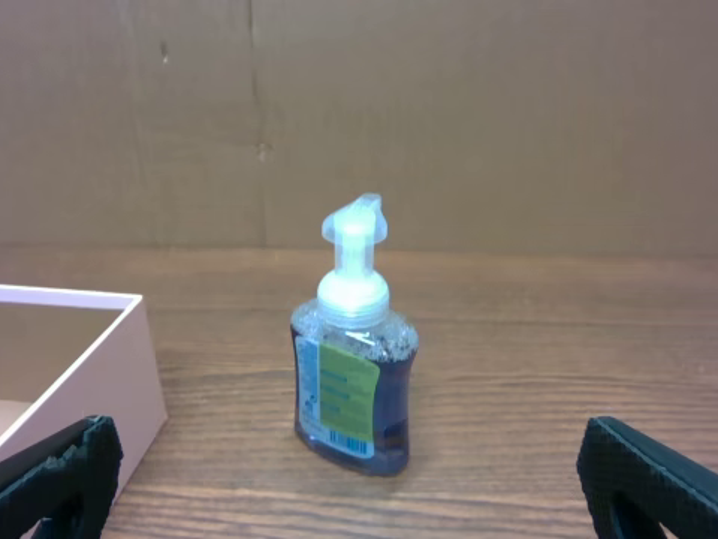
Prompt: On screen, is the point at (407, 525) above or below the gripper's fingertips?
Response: below

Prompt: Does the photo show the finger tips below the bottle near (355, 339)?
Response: yes

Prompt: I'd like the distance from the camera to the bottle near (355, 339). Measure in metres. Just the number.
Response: 0.276

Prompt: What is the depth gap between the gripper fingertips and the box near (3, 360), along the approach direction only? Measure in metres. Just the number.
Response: 0.215

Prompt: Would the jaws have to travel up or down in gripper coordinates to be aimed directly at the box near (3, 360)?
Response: down

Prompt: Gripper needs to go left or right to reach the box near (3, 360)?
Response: left

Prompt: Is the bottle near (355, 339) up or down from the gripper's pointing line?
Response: down

